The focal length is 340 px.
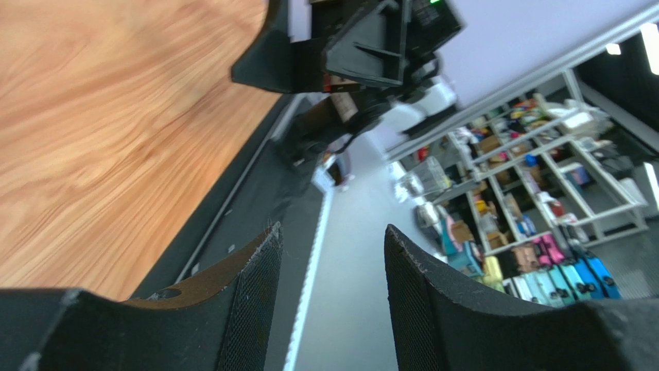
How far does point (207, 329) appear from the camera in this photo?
6.1cm

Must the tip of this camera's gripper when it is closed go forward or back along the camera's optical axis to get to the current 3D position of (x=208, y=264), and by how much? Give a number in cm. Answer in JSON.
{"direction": "forward", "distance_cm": 13.5}

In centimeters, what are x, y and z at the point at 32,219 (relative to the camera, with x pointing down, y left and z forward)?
(1.8, 18.2, 19.9)

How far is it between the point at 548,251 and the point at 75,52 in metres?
4.424

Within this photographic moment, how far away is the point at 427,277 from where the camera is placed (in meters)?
0.088

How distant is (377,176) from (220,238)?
0.475 metres

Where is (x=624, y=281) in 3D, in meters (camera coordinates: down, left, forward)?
(0.984, -3.088, 3.512)

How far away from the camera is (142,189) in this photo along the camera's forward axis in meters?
0.267

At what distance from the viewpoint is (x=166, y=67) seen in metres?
0.350

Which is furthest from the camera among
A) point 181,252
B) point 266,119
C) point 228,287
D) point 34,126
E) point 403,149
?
point 403,149

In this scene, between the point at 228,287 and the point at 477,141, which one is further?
the point at 477,141

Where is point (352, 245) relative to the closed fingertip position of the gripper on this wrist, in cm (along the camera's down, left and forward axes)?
(6.7, -2.9, 35.6)

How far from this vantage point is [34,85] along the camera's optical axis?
234 mm

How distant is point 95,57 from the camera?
28.4cm

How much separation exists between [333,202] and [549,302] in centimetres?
385.3

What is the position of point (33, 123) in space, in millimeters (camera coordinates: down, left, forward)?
(-44, 202, 222)

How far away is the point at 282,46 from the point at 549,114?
16.331 feet

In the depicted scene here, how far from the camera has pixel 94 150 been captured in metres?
0.249

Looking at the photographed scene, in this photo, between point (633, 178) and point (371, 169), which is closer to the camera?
point (371, 169)

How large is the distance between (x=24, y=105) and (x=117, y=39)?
0.124 metres

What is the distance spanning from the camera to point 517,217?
4169 mm

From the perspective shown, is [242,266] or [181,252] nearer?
[242,266]

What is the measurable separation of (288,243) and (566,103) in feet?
16.800

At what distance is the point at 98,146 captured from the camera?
252 millimetres

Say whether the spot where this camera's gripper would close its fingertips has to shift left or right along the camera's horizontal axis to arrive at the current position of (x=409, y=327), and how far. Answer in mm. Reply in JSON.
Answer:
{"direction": "right", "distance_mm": 23}

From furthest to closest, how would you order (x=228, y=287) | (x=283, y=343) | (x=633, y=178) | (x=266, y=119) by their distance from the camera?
(x=633, y=178) → (x=266, y=119) → (x=283, y=343) → (x=228, y=287)

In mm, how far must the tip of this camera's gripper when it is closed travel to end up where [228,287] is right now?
74
